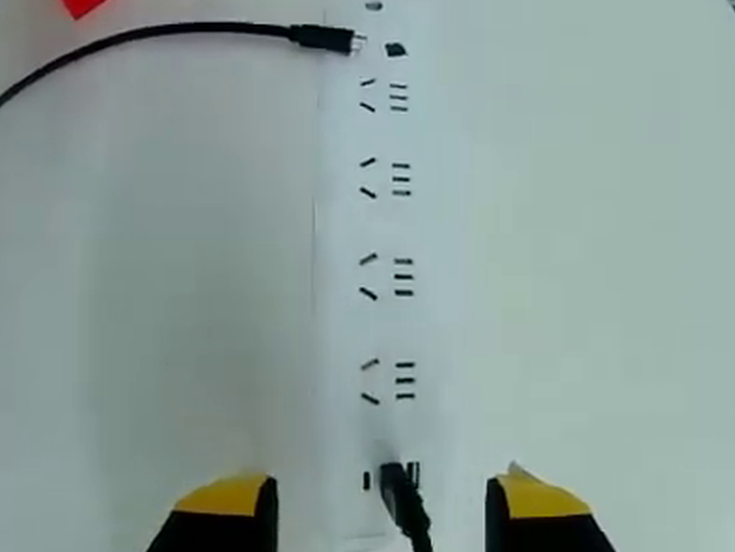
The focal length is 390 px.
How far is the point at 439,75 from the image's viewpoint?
174 mm

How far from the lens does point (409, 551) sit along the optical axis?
0.477 feet

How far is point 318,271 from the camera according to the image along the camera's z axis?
15.4 cm

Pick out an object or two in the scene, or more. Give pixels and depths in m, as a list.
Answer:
- white power strip (346,321): 0.153 m

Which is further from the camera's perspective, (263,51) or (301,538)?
(263,51)

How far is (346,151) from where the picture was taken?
162 millimetres

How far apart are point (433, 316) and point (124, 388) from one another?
13.3 centimetres

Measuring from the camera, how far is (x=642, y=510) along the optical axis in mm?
168

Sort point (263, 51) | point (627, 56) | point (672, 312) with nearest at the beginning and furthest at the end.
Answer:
point (263, 51)
point (672, 312)
point (627, 56)

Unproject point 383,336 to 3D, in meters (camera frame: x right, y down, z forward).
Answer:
(0.006, 0.024, 0.155)

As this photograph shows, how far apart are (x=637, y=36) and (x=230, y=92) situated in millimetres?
298

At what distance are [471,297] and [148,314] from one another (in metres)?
0.134

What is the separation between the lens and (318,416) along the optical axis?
0.484 feet

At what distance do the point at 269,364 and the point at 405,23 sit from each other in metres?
0.178

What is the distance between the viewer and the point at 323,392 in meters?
0.149

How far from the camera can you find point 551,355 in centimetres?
16.7

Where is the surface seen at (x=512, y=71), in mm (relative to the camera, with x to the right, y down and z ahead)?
(77, -111, 182)
